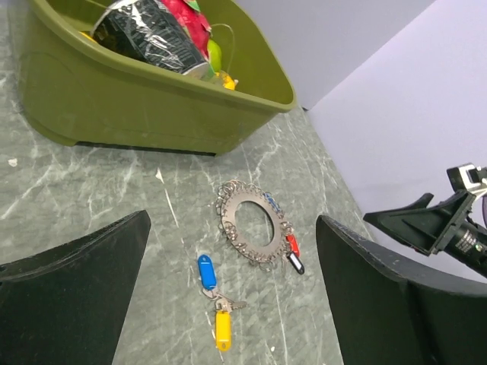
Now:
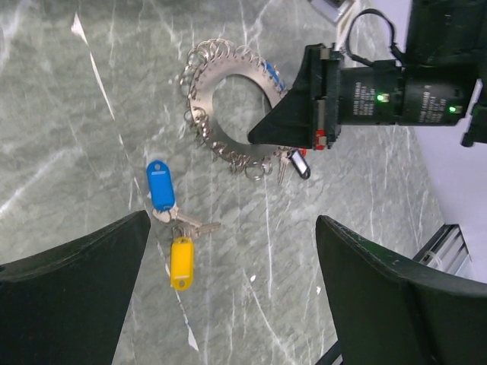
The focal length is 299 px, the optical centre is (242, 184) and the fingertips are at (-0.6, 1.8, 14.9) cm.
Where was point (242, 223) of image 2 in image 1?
[260, 303]
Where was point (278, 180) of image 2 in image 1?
[282, 273]
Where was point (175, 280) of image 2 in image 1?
[219, 343]
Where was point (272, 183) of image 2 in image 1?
[278, 275]
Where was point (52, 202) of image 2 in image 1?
[144, 278]
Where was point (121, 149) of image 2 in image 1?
[182, 246]
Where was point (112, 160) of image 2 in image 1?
[178, 253]
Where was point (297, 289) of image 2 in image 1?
[307, 363]
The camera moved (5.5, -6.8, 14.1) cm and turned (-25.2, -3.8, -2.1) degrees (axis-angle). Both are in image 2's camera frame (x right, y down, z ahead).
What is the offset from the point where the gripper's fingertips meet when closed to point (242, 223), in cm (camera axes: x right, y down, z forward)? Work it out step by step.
Same point in image 1: (260, 303)
Lens distortion: small
Without the rotation = (260, 303) rotated by (25.2, 3.8, 2.1) degrees = (277, 167)
Disparity in y = 167 - 223 = -56 px
Pixels from centre = 167 - 184 = -17 px
Depth = (focal length · move down - pixels from centre · move ahead) / disparity = (299 · (-6.8) - (-17) · 14.1) / (-56) = (-2033.2 - (-239.7)) / (-56) = -1793.5 / (-56) = 32.0 cm
Right of the camera = (x - centre x) · depth / focal length = (242 - 242) · 32.0 / 299 = 0.0 cm
Down from the camera = (y - centre y) · depth / focal length = (223 - 184) · 32.0 / 299 = 4.2 cm
Offset = (right, down, depth) - fingertips = (0.0, 4.2, 32.0) - (-0.6, 1.8, 14.9) = (0.6, 2.4, 17.1) cm
Would the fingertips close on that exact spot? no
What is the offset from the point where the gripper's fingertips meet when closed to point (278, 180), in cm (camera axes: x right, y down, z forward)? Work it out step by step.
Same point in image 1: (282, 273)
Lens distortion: small
Without the rotation = (282, 273) rotated by (25.2, 3.8, 2.1) degrees = (300, 141)
Disparity in y = 141 - 180 = -39 px
Pixels from centre = 141 - 184 = -43 px
Depth = (focal length · move down - pixels from centre · move ahead) / disparity = (299 · (-6.8) - (-43) · 14.1) / (-39) = (-2033.2 - (-606.3)) / (-39) = -1426.9 / (-39) = 36.6 cm
Right of the camera = (x - centre x) · depth / focal length = (278 - 242) · 36.6 / 299 = 4.4 cm
Down from the camera = (y - centre y) · depth / focal length = (180 - 184) · 36.6 / 299 = -0.5 cm
Offset = (right, down, depth) - fingertips = (4.4, -0.5, 36.6) - (-0.6, 1.8, 14.9) = (5.0, -2.3, 21.7) cm
Would the fingertips close on that exact spot? no
